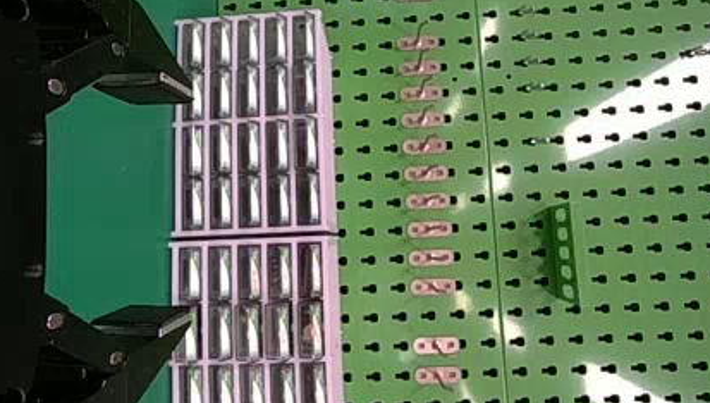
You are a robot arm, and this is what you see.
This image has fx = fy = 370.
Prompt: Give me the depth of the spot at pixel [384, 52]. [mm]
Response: 692 mm

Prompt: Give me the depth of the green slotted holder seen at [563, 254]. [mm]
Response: 591 mm

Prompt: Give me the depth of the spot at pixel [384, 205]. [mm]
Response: 660 mm

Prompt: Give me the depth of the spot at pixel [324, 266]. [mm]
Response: 505 mm

